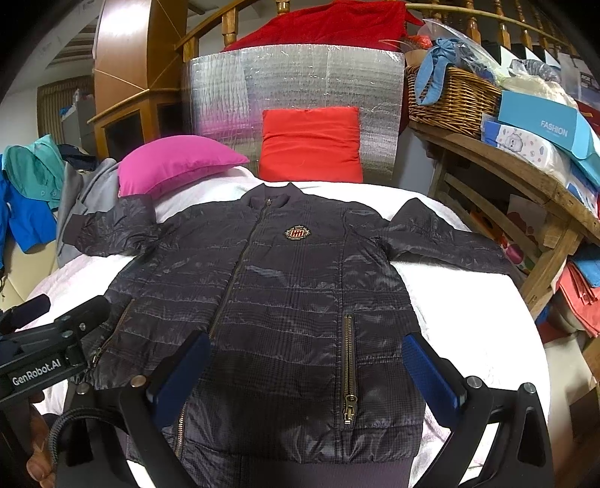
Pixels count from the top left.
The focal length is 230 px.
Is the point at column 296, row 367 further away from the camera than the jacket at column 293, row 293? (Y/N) N
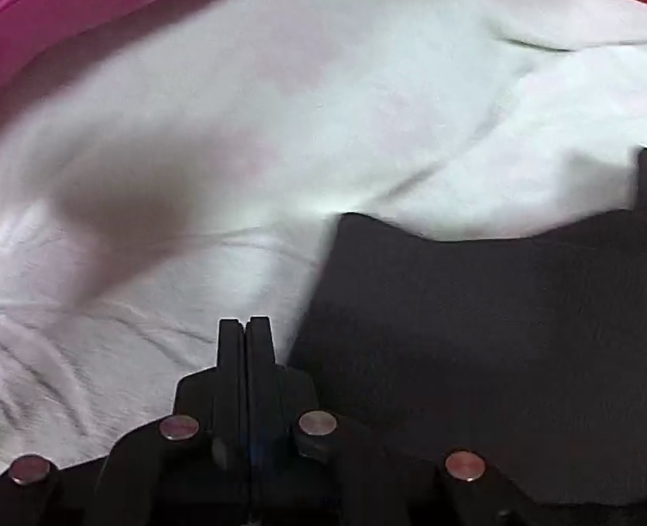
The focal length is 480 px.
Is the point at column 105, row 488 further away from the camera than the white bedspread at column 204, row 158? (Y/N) N
